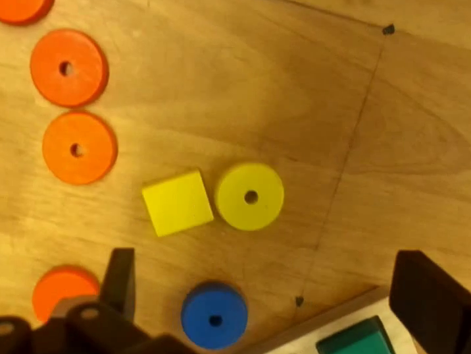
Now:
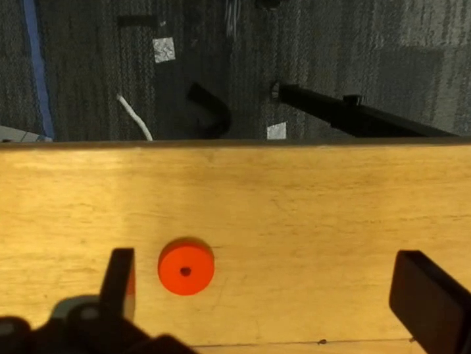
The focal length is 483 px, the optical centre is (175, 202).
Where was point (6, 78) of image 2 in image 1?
out of view
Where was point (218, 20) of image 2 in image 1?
out of view
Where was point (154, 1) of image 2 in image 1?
out of view
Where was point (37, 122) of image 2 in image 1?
hidden
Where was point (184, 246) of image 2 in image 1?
out of view
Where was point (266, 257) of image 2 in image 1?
out of view
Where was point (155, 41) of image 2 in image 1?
out of view
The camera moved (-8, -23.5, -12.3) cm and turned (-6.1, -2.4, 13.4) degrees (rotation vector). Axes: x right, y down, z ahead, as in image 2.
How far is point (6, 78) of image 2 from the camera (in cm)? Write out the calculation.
In image 1: out of view, so can't triangulate
Estimated depth: about 110.2 cm
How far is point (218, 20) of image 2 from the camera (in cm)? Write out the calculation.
In image 1: out of view, so can't triangulate
Estimated depth: about 108.7 cm
